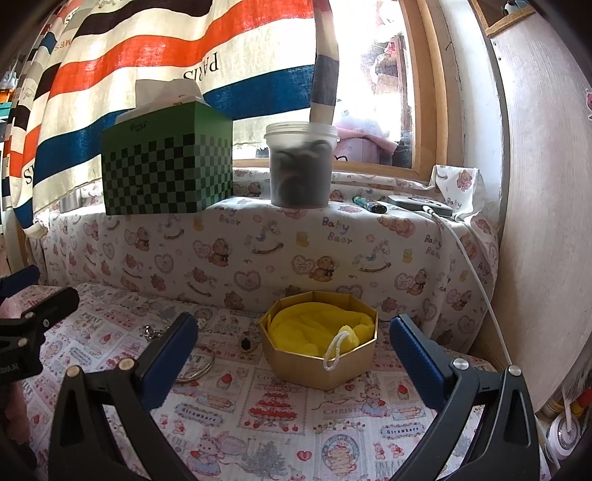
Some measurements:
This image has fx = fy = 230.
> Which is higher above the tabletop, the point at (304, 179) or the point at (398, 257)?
the point at (304, 179)
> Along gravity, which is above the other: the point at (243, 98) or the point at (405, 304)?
the point at (243, 98)
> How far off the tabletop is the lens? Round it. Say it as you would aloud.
eighteen centimetres
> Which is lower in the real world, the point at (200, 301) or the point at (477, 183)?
the point at (200, 301)
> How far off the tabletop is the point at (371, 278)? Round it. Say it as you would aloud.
seven centimetres
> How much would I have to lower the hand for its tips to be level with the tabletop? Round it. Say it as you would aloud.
ten centimetres
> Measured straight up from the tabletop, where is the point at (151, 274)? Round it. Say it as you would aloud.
four centimetres
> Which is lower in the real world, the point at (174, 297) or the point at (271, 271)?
the point at (174, 297)
